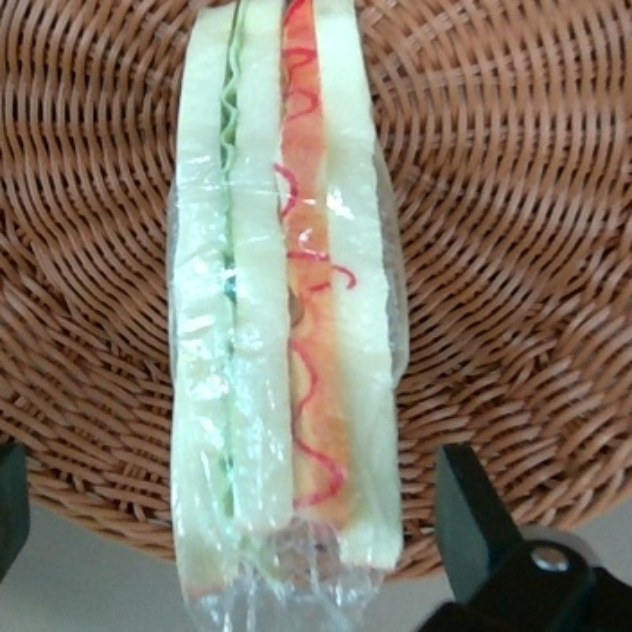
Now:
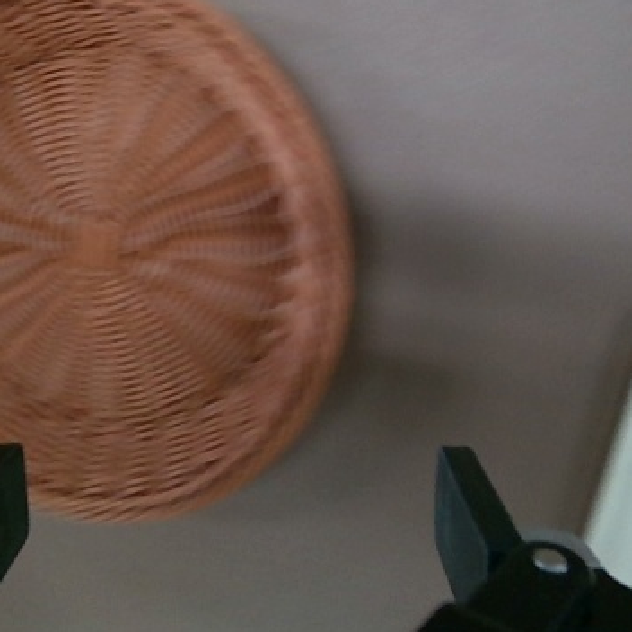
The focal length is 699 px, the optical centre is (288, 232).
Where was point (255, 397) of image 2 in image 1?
[488, 435]
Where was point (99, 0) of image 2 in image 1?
out of view
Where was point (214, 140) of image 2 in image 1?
[576, 8]
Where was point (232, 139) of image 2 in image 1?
[610, 16]
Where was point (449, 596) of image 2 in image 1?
on the gripper
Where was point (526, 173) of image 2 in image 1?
out of view
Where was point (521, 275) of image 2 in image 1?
out of view
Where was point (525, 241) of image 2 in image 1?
out of view
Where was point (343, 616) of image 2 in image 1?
out of view
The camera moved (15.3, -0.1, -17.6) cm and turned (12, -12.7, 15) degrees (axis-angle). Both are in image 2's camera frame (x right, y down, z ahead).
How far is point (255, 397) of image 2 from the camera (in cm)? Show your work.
Same point in image 1: (488, 435)
Lens distortion: small
With the camera's turn undone = (488, 435) rotated by (-12, 12.7, -15) degrees = (775, 543)
Disparity in x = 775 − 255 = 520 px
Pixels from centre = 775 − 288 = 487 px
Depth = (focal length × move right − pixels from centre × move ahead) ÷ disparity = (699 × 15.3 − 487 × (-17.6)) ÷ 520 = (10694.7 − (-8571.2)) ÷ 520 = 19265.9 ÷ 520 = 37.0 cm
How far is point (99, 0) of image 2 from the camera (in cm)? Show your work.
Same point in image 1: out of view, so can't triangulate
Depth by eye ≈ 34.7 cm
